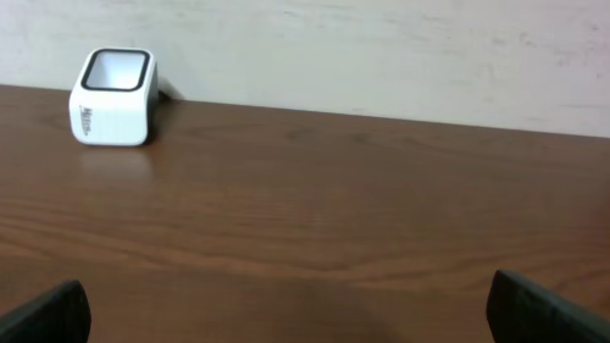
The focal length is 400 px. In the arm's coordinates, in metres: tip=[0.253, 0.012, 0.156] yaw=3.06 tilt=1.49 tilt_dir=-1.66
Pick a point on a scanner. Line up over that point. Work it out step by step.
Scanner: at (114, 95)
Spot straight below the gripper: below the picture
Offset right in the picture ~ -0.186 m
Offset up in the picture ~ 0.364 m
Picture right, in the arm's axes = (cos(yaw), sin(yaw)) = (cos(3.06), sin(3.06)) = (-0.997, 0.082)
Picture up, in the arm's axes = (-sin(yaw), cos(yaw)) = (-0.082, -0.997)
Move = offset right * picture right + offset up * picture up = -0.186 * (-0.997, 0.082) + 0.364 * (-0.082, -0.997) = (0.156, -0.378) m
Target = tip + move = (0.253, 0.012) + (0.156, -0.378) = (0.409, -0.366) m
Length of the move = sqrt(0.156**2 + (-0.378)**2) = 0.409 m
Lined up before moving (within 0.02 m)? 0.409 >= 0.02, so no
